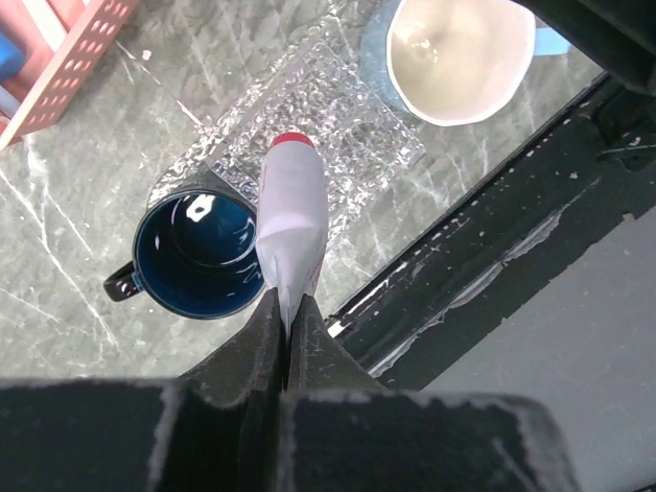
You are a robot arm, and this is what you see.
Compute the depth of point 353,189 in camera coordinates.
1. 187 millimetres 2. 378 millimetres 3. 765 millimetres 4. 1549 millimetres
2
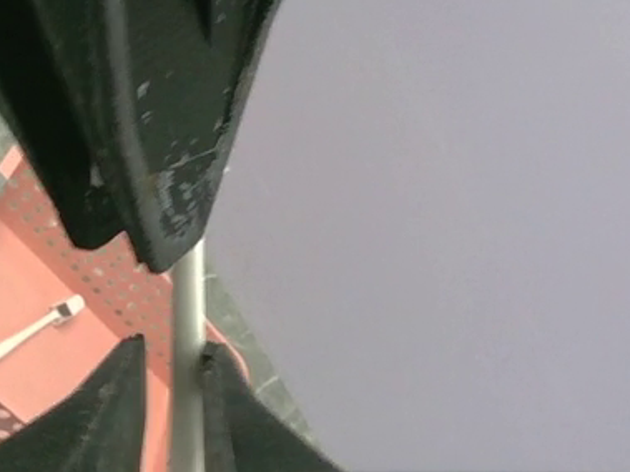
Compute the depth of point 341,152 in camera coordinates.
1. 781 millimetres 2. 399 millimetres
1
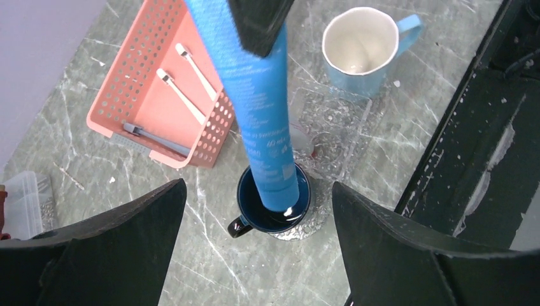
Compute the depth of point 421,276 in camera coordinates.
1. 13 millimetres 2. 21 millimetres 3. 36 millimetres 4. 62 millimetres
4
